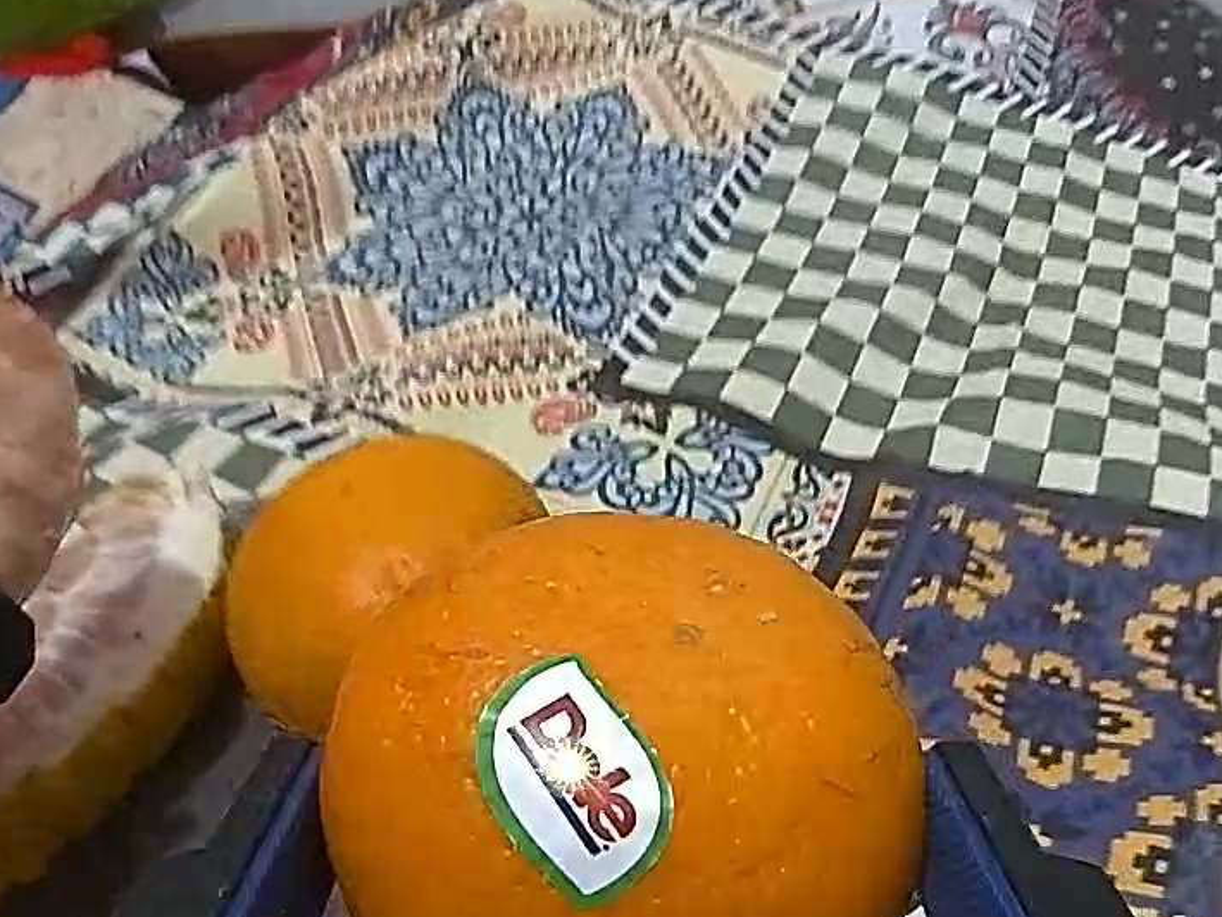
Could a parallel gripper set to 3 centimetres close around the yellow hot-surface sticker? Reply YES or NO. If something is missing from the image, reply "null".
null
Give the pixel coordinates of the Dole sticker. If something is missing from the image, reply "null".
(623, 798)
